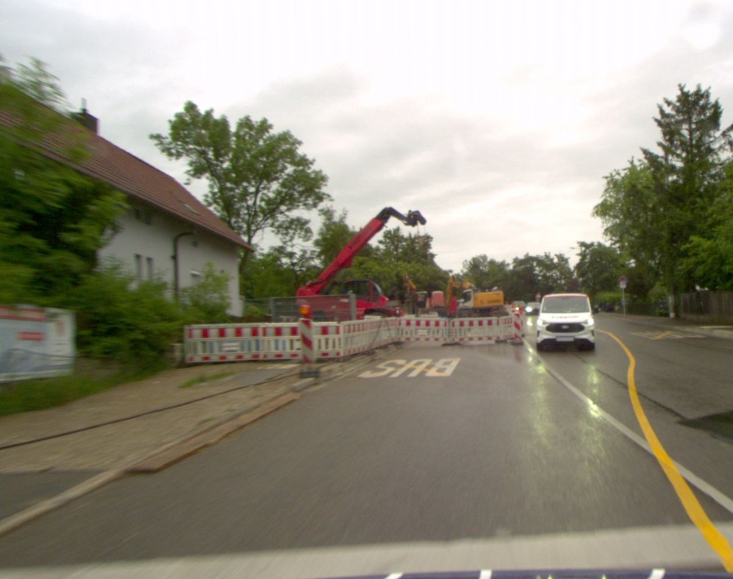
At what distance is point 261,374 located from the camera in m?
13.1

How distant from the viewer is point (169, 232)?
64.9 ft

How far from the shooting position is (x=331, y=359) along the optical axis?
14635mm

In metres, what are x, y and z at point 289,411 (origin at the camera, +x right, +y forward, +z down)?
(-1.17, 9.09, 2.08)

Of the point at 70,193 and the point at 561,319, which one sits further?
the point at 561,319

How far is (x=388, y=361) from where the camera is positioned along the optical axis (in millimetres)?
16678

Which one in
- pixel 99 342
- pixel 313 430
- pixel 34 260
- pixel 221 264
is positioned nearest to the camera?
pixel 313 430

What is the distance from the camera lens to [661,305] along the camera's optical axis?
33.1 metres

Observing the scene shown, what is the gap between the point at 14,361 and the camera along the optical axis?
31.0 ft

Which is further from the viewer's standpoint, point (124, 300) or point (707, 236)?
point (707, 236)

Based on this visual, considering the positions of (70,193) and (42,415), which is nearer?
(42,415)

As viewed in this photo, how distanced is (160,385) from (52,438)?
182 inches

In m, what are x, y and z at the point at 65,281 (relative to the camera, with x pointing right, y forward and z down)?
(-5.35, 11.20, -0.10)

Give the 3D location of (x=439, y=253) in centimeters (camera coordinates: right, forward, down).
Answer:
(1203, 7838, -549)

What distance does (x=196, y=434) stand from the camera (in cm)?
741

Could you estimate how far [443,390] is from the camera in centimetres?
1023

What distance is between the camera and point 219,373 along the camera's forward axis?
45.1ft

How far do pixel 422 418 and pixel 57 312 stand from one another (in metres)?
6.81

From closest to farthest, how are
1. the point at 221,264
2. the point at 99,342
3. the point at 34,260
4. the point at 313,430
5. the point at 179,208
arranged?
the point at 313,430 → the point at 34,260 → the point at 99,342 → the point at 179,208 → the point at 221,264

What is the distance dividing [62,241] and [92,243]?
0.52m

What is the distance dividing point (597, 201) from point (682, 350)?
34.8 m

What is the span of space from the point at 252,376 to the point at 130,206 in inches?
303

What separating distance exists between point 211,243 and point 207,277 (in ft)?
11.2
